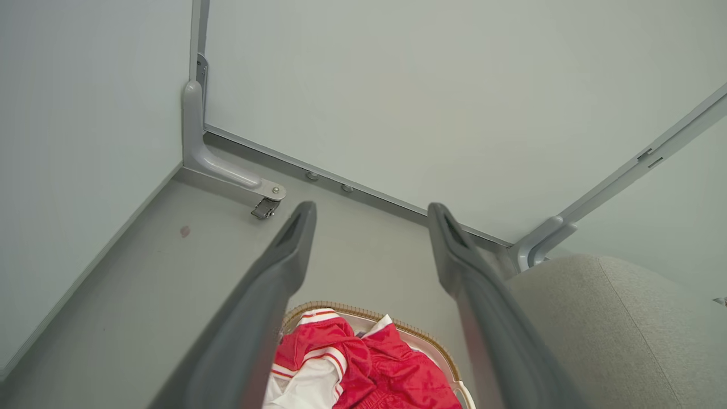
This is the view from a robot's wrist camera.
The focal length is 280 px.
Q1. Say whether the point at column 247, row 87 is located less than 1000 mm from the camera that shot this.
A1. Yes

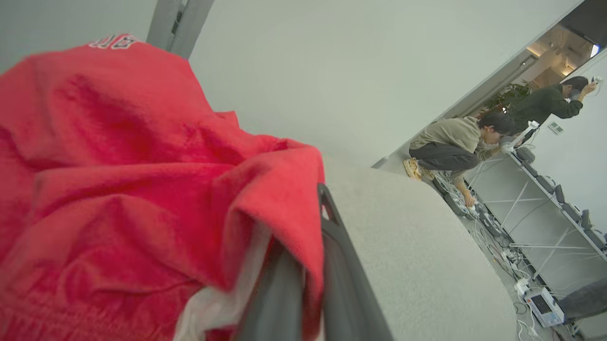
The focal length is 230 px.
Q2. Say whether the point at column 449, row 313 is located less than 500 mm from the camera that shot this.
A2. Yes

